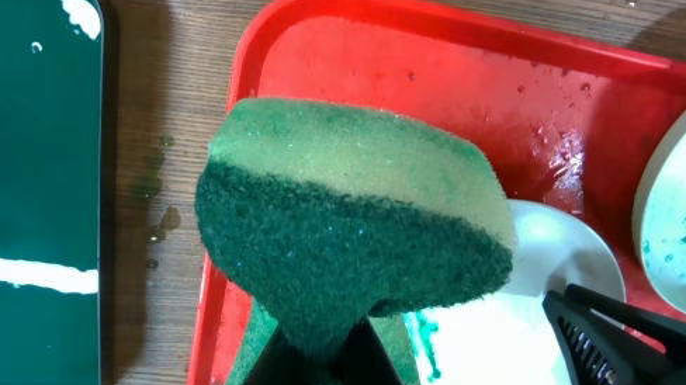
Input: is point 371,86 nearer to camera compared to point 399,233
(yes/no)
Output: No
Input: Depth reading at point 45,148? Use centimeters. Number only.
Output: 23.0
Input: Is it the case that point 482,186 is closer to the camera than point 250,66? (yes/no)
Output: Yes
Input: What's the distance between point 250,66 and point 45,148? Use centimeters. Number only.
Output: 11.6
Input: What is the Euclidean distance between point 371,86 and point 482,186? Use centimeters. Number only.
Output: 17.1
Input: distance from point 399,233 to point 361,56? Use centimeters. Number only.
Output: 18.3
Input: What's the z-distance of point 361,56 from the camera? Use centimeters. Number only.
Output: 23.3
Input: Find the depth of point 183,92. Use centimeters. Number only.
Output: 23.2
